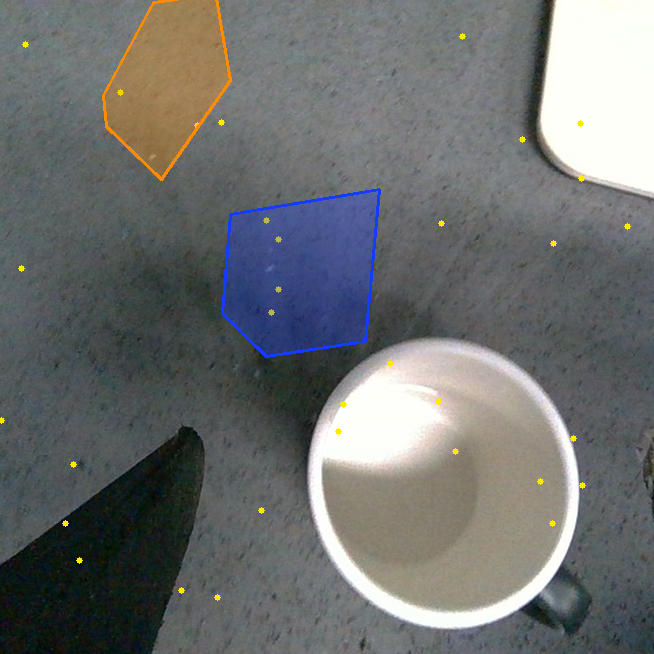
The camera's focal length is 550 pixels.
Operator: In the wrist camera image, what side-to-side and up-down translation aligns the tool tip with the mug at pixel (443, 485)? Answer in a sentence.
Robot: 25 mm to the right and 116 mm down should do it.
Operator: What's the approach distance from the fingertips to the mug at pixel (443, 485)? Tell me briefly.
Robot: Roughly 105 mm.
